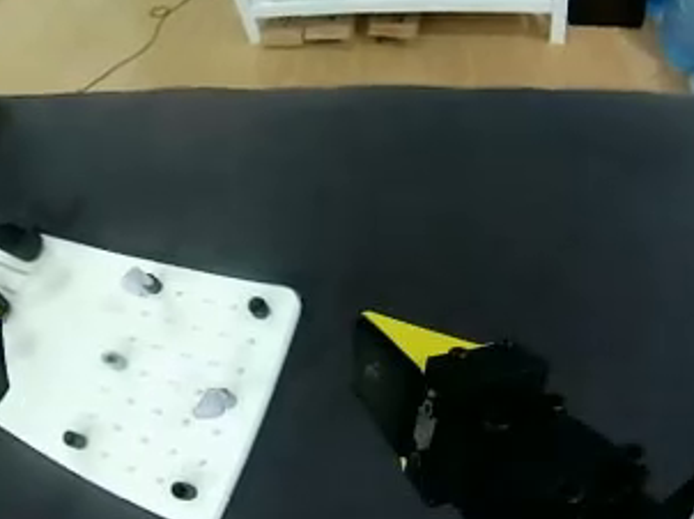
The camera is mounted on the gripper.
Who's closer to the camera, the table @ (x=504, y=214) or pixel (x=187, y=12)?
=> The table @ (x=504, y=214)
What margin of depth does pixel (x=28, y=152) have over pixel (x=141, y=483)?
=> 17.2 cm
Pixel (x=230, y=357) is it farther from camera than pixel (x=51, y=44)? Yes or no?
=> No
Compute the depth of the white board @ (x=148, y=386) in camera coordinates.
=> 28.0 cm
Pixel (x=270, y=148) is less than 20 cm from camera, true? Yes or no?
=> No
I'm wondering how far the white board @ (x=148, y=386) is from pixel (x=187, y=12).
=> 206.6 cm
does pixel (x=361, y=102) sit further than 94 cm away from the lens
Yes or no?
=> No
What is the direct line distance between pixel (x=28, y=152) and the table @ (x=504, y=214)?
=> 45.5 cm
